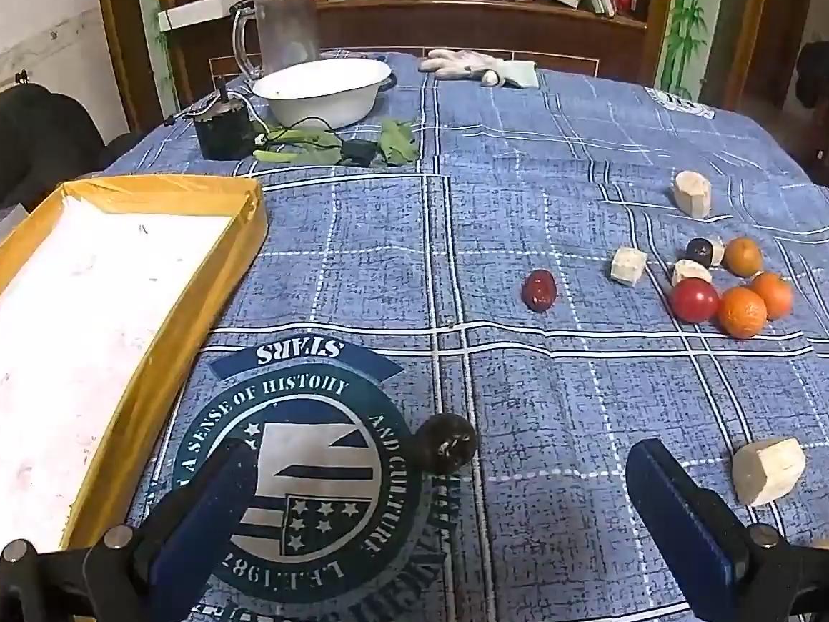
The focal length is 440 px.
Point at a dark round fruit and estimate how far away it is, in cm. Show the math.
Pixel: (444, 444)
Opposite edges: (421, 424), (463, 466)
Span in pixels = √((463 - 421)² + (466 - 424)²) = 59 px
Real span ≈ 2.5 cm
Distance from the camera = focal length × real span / span in pixels = 440 × 2.5 / 59 = 18.6 cm
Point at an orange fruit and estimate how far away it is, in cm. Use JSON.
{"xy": [742, 315], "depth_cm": 22.8}
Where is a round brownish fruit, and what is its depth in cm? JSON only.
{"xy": [742, 254], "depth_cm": 27.6}
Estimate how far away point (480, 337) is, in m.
0.238
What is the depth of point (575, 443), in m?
0.196
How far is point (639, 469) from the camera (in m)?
0.097
